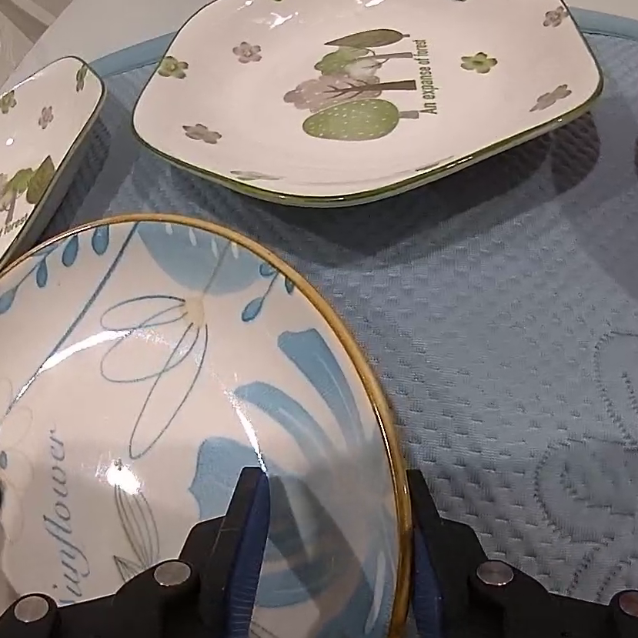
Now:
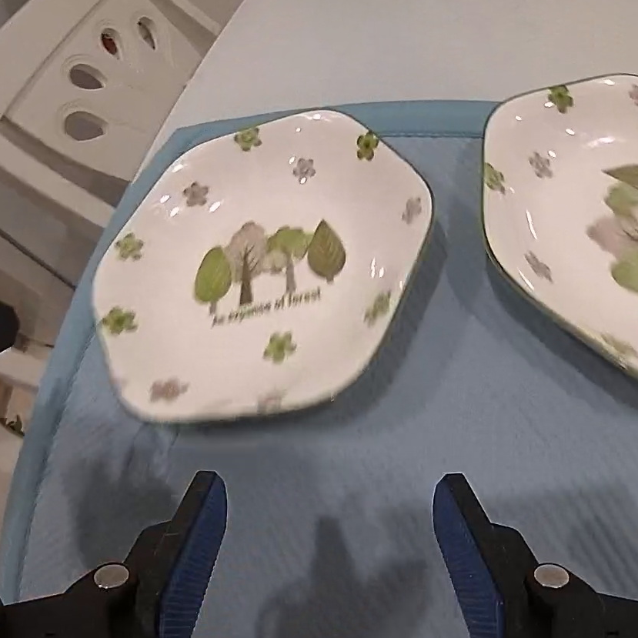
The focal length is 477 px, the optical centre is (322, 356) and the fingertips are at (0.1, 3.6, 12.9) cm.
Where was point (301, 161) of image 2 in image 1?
[44, 110]
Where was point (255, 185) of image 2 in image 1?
[9, 141]
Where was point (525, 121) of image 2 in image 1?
[231, 16]
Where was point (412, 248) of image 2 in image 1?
[68, 150]
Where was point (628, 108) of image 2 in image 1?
out of view
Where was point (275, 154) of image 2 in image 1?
[25, 109]
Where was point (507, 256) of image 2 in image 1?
[154, 130]
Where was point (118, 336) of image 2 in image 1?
out of view
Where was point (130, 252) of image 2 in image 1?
out of view
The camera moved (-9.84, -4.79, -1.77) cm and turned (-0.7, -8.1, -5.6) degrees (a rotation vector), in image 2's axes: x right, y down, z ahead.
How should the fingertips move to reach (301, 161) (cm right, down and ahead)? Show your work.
Same point in image 1: (44, 110)
Lens distortion: too large to triangulate
Depth ≈ 23.9 cm
Right of the camera ≈ -1.1 cm
Down from the camera ≈ -10.4 cm
Offset = (right, down, depth) − fingertips = (-1.1, -10.4, 23.9) − (0.1, 3.6, 12.9) = (-1.2, -14.0, 11.0) cm
Would the fingertips close on that exact spot? no
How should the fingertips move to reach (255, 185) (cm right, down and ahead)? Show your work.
Same point in image 1: (9, 141)
Lens distortion: too large to triangulate
Depth ≈ 24.5 cm
Right of the camera ≈ -3.7 cm
Down from the camera ≈ -9.2 cm
Offset = (right, down, depth) − fingertips = (-3.7, -9.2, 24.5) − (0.1, 3.6, 12.9) = (-3.8, -12.8, 11.6) cm
Would the fingertips close on that exact spot? no
